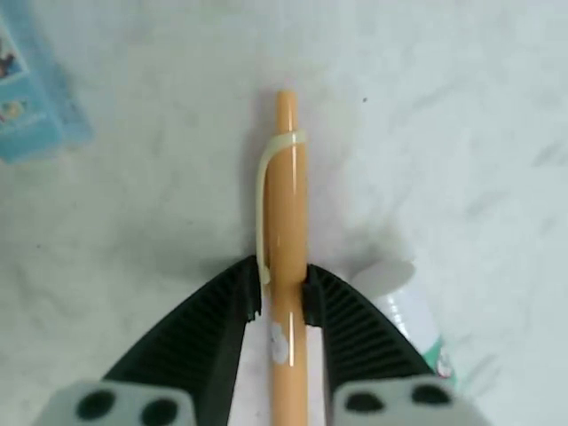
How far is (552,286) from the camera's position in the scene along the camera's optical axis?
14.1 cm

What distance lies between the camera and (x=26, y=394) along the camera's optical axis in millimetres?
131

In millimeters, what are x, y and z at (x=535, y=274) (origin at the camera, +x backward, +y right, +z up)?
(-139, 84, -21)

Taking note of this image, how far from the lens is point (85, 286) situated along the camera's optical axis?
124 mm

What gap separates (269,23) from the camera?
11.1 cm

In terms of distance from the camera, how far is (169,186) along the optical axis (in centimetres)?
11.9

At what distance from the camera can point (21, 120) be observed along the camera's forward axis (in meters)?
0.10

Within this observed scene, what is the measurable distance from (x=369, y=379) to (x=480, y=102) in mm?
89

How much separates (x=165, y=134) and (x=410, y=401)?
9.2 centimetres

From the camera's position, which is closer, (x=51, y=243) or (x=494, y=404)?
(x=51, y=243)

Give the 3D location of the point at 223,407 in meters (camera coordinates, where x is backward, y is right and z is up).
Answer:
(-0.095, -0.017, -0.046)

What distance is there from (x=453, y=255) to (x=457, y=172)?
0.091 ft

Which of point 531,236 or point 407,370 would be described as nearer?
point 407,370

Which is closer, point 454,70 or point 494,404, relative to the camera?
point 454,70

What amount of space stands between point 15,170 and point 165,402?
0.274ft

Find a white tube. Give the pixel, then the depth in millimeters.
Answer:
(405,315), 121 millimeters

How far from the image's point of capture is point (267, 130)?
118mm

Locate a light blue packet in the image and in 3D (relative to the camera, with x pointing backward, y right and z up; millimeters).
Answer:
[35,98], at (-99, -64, 28)

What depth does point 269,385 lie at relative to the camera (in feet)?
0.46

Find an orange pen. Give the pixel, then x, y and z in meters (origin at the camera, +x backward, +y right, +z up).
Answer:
[289, 203], at (-0.120, -0.001, 0.003)
